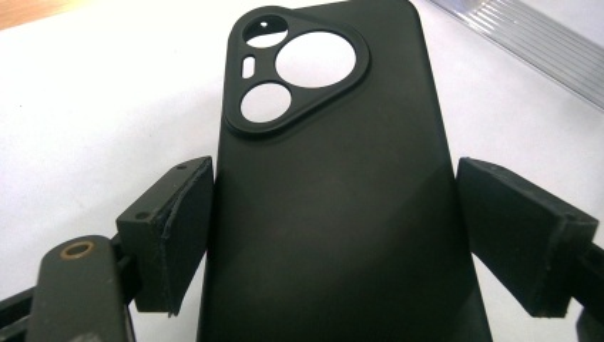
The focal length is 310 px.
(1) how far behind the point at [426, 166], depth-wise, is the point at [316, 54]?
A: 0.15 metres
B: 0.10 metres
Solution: A: 0.15 metres
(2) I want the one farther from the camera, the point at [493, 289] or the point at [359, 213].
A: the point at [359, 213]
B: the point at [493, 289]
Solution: B: the point at [493, 289]
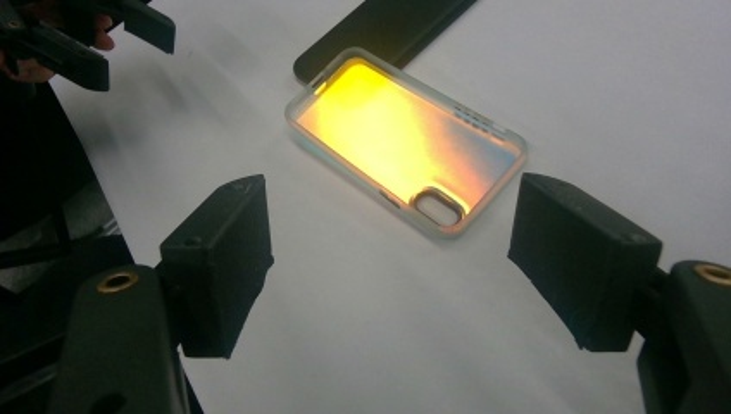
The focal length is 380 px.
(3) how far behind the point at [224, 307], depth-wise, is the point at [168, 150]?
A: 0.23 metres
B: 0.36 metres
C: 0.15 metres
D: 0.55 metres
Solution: A: 0.23 metres
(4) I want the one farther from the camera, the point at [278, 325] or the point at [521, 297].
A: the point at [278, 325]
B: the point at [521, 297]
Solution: A: the point at [278, 325]
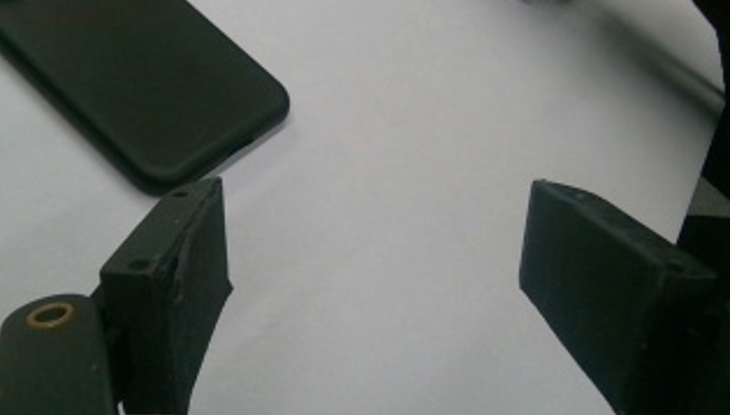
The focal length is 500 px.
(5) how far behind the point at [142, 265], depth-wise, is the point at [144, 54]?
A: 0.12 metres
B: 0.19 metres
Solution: A: 0.12 metres
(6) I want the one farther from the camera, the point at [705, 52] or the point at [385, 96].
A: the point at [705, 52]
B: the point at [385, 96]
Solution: A: the point at [705, 52]
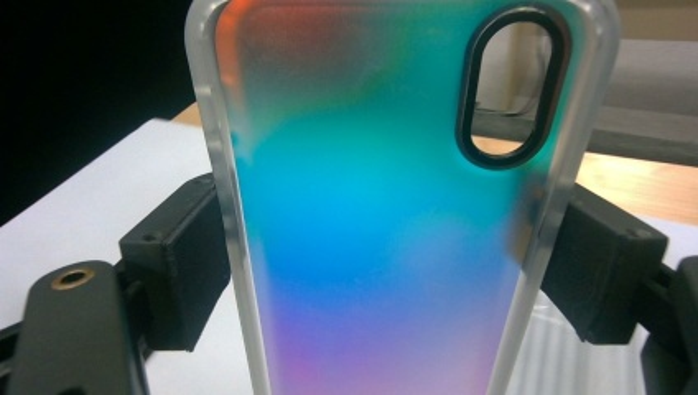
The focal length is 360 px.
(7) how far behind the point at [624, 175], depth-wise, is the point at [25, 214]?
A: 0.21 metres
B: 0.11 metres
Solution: B: 0.11 metres
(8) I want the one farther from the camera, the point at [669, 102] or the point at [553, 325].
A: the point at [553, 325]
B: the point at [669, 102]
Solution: B: the point at [669, 102]
